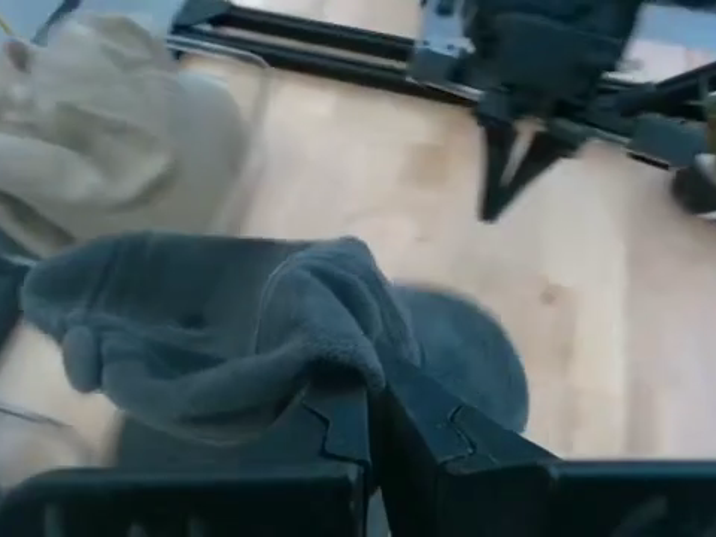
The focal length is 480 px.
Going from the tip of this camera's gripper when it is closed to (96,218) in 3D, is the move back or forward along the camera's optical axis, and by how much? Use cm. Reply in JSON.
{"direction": "forward", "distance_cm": 21.7}

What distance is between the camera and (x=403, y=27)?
60.8cm

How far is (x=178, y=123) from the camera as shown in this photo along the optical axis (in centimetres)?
33.7

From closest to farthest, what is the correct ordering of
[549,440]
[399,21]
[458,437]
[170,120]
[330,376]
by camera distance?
[458,437] → [330,376] → [170,120] → [549,440] → [399,21]

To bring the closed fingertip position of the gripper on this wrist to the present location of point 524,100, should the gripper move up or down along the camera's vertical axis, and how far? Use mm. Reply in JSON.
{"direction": "up", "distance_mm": 127}

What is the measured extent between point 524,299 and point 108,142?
0.376m

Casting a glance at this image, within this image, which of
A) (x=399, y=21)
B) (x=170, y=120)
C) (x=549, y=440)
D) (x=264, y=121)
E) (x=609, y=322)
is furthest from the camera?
(x=399, y=21)

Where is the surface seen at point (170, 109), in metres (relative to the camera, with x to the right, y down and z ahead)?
(-0.133, -0.113, 0.333)

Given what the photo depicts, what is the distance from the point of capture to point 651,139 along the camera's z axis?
303mm

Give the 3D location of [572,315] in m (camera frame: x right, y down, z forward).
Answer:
(0.195, 0.043, 0.462)

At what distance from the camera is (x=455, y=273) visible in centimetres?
47.2

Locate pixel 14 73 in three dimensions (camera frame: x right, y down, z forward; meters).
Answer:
(-0.263, -0.149, 0.345)

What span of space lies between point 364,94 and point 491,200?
28.3cm

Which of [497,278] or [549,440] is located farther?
[497,278]

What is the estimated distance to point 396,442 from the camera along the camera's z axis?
0.258ft

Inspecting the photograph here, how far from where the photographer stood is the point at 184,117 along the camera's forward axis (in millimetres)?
343

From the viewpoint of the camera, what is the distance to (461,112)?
22.36 inches

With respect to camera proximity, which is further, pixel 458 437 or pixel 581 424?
pixel 581 424

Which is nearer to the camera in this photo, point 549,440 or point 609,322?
point 549,440

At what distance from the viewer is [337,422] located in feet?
0.226

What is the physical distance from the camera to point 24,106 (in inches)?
12.91

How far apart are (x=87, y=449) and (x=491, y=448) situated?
40.5 centimetres

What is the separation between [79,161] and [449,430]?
33.5 centimetres

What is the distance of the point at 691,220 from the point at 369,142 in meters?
0.339

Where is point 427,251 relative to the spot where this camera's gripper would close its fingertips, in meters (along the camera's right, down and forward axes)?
(0.066, -0.037, 0.372)

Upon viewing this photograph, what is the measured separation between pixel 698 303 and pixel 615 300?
0.255 ft

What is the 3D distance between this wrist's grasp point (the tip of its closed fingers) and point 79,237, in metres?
0.308
